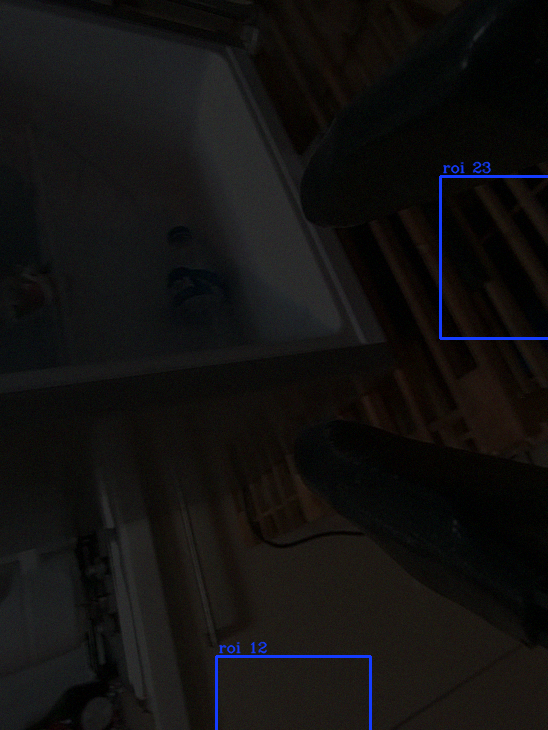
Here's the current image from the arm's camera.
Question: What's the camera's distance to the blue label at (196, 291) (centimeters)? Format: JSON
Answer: {"estimate_cm": 51.0}

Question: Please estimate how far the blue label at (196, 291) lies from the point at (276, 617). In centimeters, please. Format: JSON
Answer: {"estimate_cm": 47.2}

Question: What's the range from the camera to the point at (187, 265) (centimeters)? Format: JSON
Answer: {"estimate_cm": 55.0}

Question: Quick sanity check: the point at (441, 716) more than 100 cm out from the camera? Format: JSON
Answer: {"estimate": false}

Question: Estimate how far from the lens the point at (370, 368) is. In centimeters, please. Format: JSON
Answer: {"estimate_cm": 35.6}

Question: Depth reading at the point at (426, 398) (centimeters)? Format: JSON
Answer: {"estimate_cm": 36.0}

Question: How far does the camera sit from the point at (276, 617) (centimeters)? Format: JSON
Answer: {"estimate_cm": 65.4}

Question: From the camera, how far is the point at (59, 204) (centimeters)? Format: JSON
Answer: {"estimate_cm": 53.7}

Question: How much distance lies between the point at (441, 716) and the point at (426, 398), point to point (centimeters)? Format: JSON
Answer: {"estimate_cm": 61.5}

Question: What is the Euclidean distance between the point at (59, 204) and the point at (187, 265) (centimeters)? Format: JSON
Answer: {"estimate_cm": 16.4}

